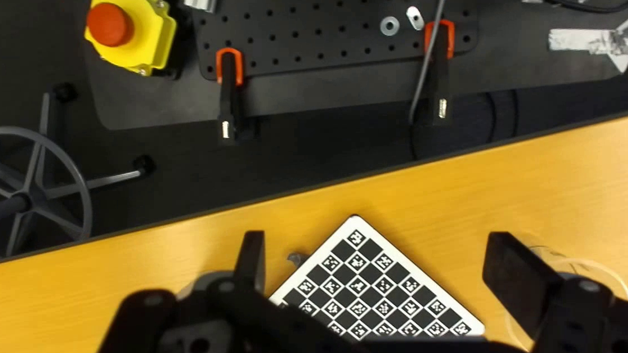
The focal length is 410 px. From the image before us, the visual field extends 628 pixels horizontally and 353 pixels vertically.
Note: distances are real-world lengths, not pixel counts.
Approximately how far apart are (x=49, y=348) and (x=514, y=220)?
59.2 centimetres

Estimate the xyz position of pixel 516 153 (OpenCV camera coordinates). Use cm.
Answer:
(20.0, -2.3, 41.5)

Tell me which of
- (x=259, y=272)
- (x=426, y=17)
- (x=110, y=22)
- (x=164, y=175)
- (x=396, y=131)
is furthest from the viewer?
(x=164, y=175)

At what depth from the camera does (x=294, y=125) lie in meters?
1.425

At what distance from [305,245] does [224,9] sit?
276mm

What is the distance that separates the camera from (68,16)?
1.426 m

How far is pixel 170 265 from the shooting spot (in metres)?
0.481

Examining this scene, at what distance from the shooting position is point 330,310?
1.490 feet

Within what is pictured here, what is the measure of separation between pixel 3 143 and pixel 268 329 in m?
1.855

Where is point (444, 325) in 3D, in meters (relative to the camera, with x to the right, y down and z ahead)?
(0.143, 0.164, 0.452)

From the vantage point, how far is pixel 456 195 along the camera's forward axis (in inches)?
16.90

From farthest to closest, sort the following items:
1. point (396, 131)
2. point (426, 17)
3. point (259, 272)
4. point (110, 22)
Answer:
point (396, 131)
point (426, 17)
point (110, 22)
point (259, 272)

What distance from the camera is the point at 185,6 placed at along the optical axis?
0.457 m

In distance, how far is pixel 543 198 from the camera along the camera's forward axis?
422 millimetres

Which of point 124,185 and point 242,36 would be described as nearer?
point 242,36

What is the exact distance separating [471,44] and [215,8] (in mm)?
276

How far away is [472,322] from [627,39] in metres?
0.331

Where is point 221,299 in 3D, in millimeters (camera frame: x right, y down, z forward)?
(-25, 33, 107)

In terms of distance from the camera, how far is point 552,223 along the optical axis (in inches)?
16.79

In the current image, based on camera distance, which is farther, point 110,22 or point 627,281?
point 627,281

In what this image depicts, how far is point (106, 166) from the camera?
1.532m

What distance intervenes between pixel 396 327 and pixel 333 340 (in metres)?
0.403

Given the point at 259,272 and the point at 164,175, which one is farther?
the point at 164,175
